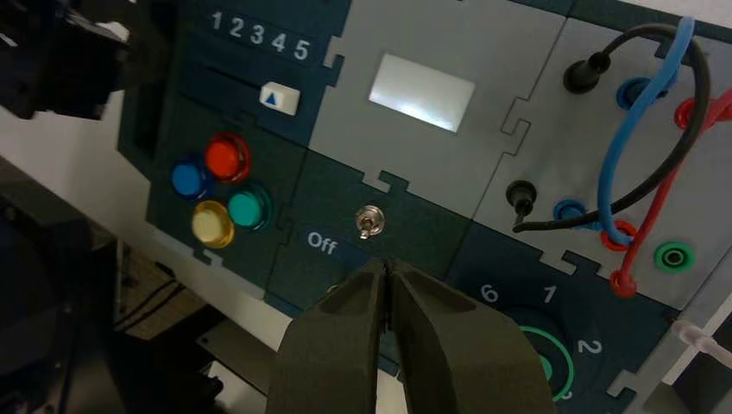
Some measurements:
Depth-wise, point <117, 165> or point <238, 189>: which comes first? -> Point <238, 189>
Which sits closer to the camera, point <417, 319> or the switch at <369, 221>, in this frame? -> Point <417, 319>
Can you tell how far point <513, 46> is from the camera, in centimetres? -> 16.7 centimeters
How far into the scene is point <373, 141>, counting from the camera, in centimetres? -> 19.8 centimeters
